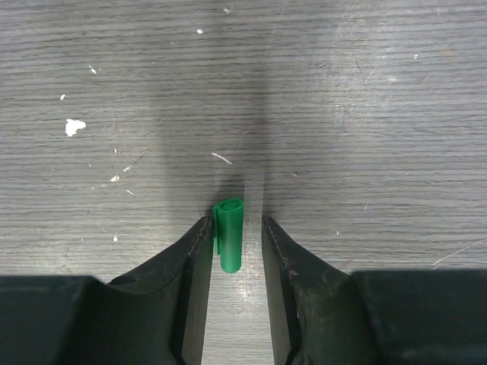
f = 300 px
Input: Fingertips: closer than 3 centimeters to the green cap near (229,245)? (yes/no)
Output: Yes.
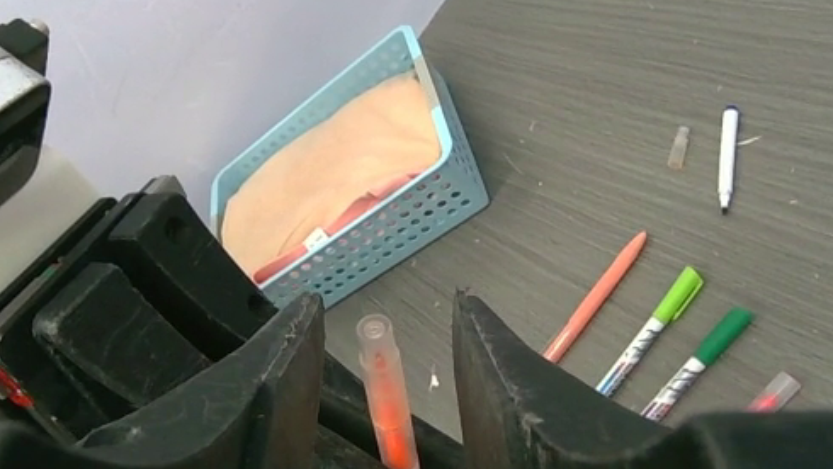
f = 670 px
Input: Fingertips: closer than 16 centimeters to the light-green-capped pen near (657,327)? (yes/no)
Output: No.
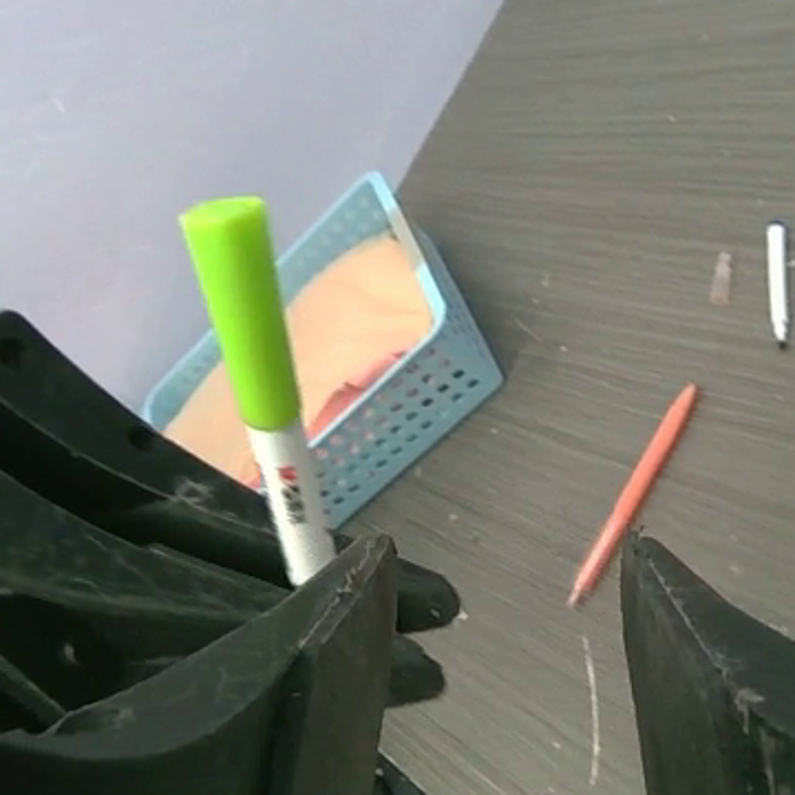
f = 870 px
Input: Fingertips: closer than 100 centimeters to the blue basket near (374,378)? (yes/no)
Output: Yes.
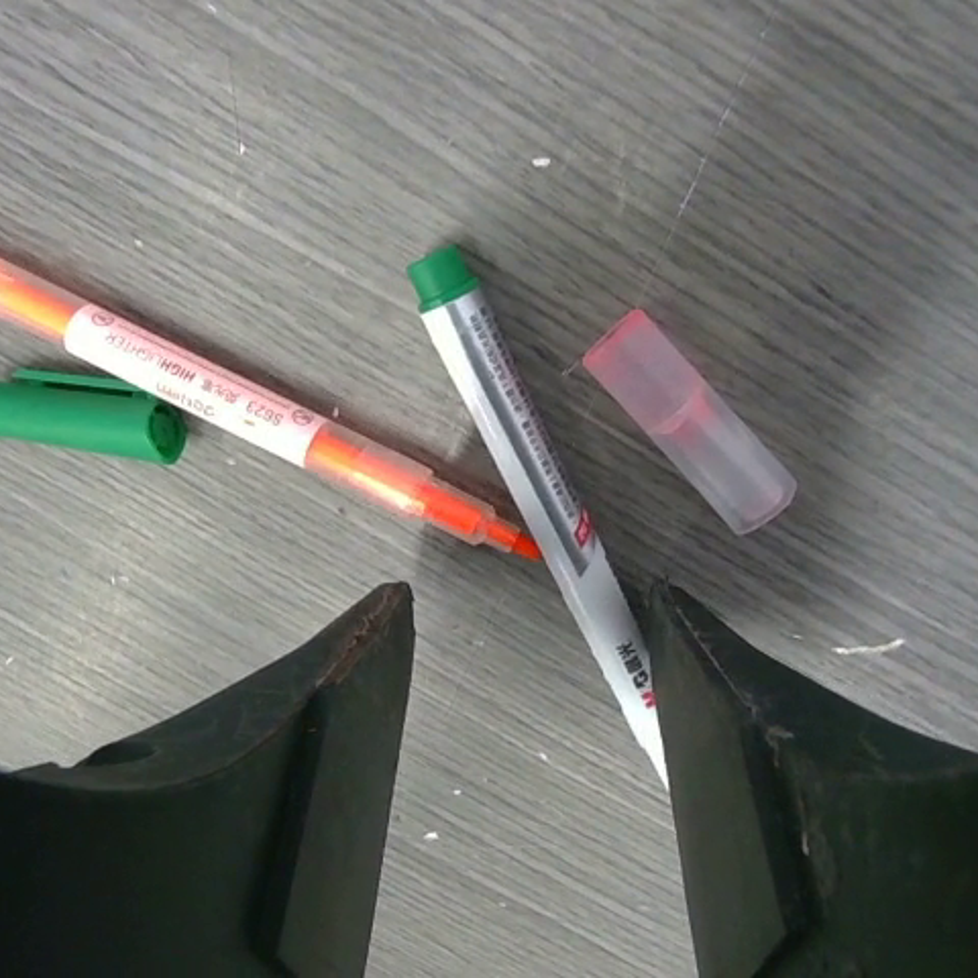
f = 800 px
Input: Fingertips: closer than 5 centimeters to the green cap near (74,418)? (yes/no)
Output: No.
